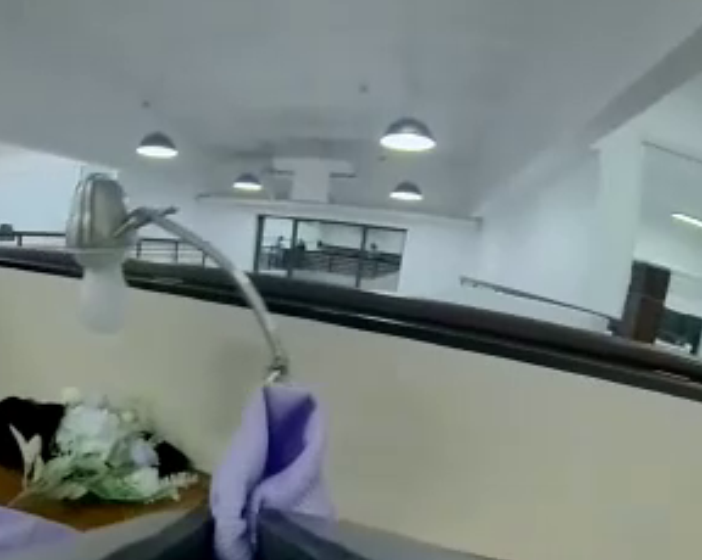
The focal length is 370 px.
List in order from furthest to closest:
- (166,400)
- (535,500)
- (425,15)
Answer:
(425,15) → (166,400) → (535,500)

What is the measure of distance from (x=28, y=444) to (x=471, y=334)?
542 millimetres

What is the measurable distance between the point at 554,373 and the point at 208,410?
0.423 meters

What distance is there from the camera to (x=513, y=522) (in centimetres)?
39.6

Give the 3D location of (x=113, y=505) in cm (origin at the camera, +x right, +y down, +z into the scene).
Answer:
(-27.6, 27.6, 33.0)

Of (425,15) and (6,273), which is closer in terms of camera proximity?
(6,273)

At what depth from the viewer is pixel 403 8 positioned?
2.977 metres

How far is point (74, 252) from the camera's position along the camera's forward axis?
227 millimetres

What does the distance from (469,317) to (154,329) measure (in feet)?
1.344

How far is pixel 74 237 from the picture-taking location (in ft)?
0.745

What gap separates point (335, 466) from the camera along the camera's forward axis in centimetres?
42.4

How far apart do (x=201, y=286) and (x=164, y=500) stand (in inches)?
11.41

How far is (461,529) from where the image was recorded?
0.403 metres

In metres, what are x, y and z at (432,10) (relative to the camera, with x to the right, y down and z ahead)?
(0.811, -2.300, 2.974)

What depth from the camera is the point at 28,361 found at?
497 millimetres

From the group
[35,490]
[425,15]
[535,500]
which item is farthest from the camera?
[425,15]

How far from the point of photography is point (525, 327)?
43.6 cm

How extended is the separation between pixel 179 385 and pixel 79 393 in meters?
0.144

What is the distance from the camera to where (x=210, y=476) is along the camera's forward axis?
0.446m

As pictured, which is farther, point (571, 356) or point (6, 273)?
point (6, 273)

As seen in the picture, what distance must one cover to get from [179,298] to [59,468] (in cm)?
26.9

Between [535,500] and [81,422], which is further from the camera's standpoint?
[535,500]

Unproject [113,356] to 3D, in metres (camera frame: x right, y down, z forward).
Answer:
(-0.354, 0.111, 0.467)
